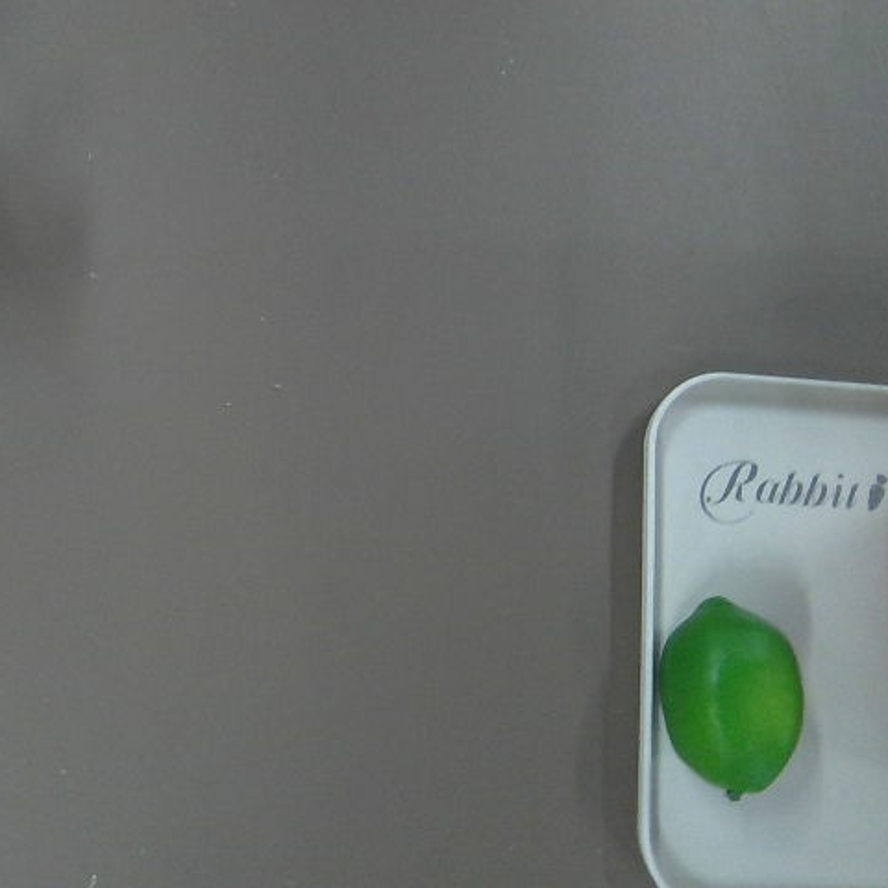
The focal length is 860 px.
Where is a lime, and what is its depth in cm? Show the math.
Pixel: (731, 689)
Edge pixels: (684, 759), (778, 631)
Apparent span = √((778 - 684)² + (759 - 631)²) = 159 px
True span ≈ 6.0 cm
Depth = focal length · true span / apparent span = 860 · 6.0 / 159 = 32.5 cm
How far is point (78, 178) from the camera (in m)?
0.365
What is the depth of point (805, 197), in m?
0.397
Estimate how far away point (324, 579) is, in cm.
35.4
